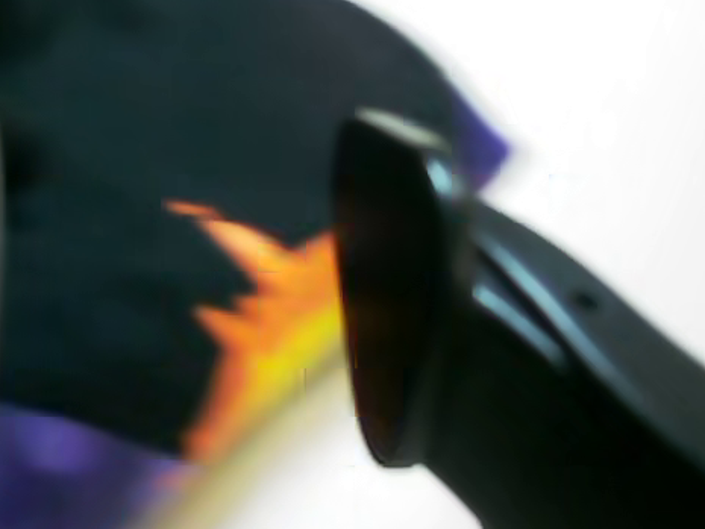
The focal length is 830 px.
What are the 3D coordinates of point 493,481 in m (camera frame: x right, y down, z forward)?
(0.013, 0.021, 0.085)

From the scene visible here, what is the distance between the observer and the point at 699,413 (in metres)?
0.068

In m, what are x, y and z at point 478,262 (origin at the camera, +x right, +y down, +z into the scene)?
(0.011, 0.000, 0.085)

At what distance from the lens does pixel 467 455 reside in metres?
0.089

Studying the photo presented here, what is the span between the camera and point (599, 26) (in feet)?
1.068

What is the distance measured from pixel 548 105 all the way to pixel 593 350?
0.234 meters

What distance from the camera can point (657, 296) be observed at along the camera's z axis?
256 millimetres

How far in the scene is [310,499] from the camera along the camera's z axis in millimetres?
199

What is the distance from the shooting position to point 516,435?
81mm

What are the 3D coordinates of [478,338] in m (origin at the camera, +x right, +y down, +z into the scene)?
(0.011, 0.007, 0.084)

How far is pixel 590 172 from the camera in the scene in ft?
0.921

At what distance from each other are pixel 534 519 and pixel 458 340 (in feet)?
0.056

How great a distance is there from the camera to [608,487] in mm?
71

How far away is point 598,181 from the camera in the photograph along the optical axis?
0.279 meters
